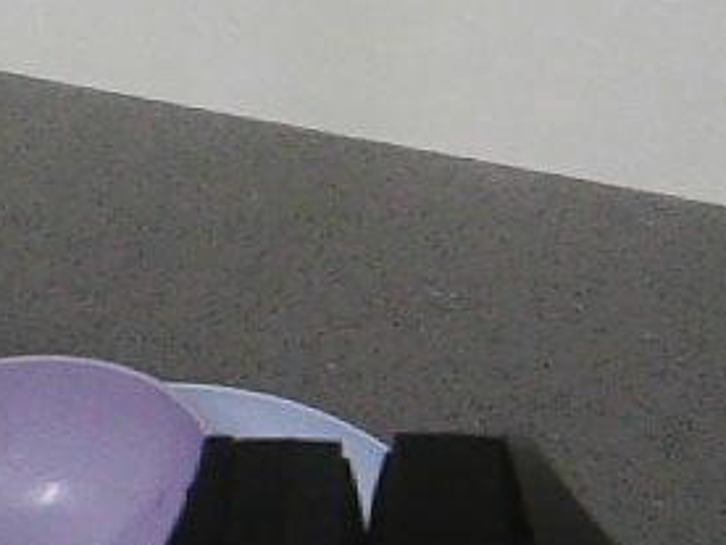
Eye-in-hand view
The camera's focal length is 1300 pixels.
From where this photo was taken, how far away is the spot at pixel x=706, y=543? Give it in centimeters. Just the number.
48.8
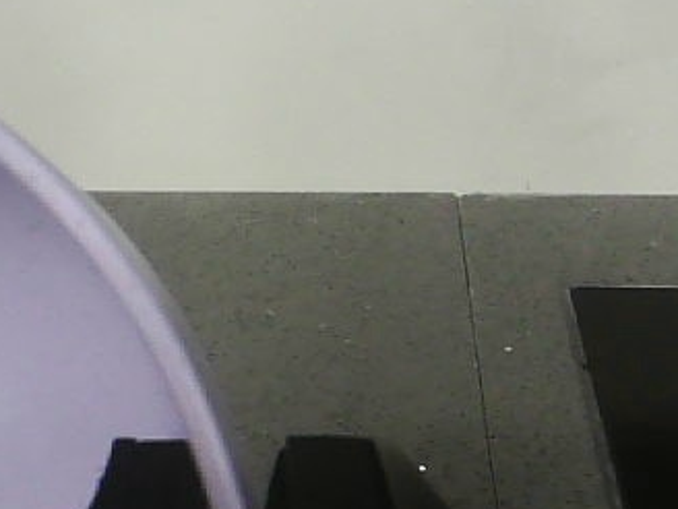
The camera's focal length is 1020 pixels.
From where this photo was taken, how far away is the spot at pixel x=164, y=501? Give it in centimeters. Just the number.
9.8
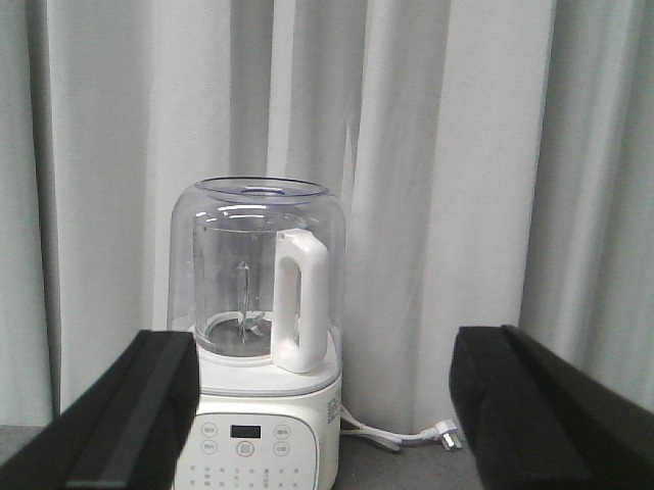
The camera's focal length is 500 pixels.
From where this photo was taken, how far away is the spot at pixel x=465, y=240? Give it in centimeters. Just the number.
69.3
